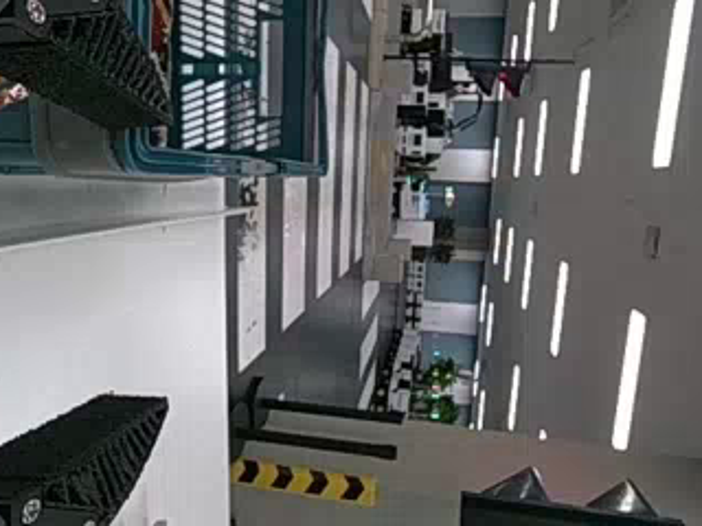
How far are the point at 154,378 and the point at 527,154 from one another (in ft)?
31.83

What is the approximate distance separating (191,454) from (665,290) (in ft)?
12.64

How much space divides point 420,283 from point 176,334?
13524mm

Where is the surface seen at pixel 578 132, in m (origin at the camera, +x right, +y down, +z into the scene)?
(2.825, -1.628, 5.925)

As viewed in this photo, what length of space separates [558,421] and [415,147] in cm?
541.1

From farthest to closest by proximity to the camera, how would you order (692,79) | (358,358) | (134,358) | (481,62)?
(358,358) → (481,62) → (692,79) → (134,358)

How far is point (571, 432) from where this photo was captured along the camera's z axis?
210.61 inches

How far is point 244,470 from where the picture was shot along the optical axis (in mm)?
2542

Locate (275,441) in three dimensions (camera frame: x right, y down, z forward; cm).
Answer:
(-39.3, 92.9, 246.1)

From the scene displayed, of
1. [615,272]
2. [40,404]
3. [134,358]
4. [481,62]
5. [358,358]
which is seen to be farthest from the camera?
[358,358]

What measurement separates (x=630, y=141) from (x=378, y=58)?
3209 mm

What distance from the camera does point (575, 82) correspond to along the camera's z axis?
623.0 cm

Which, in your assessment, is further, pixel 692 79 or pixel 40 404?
pixel 692 79

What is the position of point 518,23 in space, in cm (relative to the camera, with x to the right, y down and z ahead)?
(383.1, -550.0, 1082.6)

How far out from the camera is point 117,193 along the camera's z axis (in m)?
0.41

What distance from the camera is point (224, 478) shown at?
26.40 inches

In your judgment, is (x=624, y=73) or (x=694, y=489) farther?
(x=624, y=73)

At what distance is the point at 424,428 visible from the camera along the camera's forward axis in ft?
10.07

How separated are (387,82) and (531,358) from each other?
4765 millimetres

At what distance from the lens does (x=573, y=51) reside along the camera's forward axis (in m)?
6.36

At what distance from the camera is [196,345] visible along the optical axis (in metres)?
0.57

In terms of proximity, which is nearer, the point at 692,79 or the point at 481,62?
the point at 692,79

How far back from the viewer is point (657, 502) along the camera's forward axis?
7.916 ft
